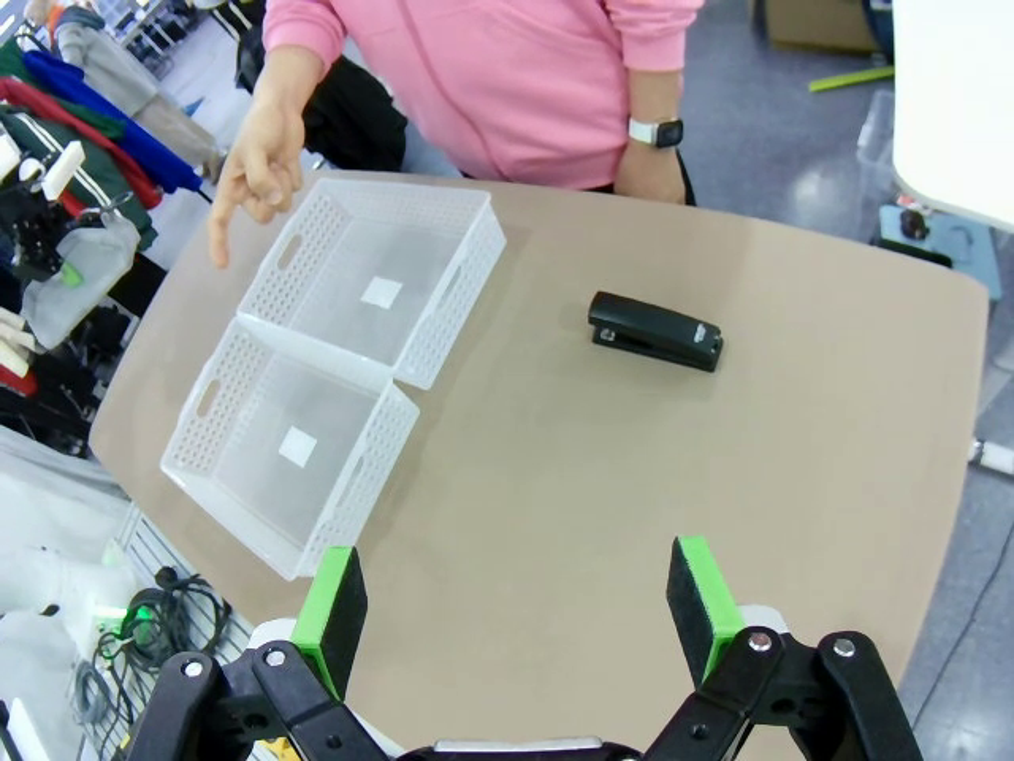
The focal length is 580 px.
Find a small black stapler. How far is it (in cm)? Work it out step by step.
Position in the image: (631, 325)
Endpoints: (588, 314), (722, 348)
Span in pixels = √((722 - 588)² + (348 - 314)²) = 138 px
Physical span ≈ 11.8 cm
Distance from the camera = focal length · physical span / span in pixels = 580 · 11.8 / 138 = 49.6 cm
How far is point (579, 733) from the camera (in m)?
0.405
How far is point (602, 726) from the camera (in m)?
0.400
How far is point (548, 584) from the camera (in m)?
0.466
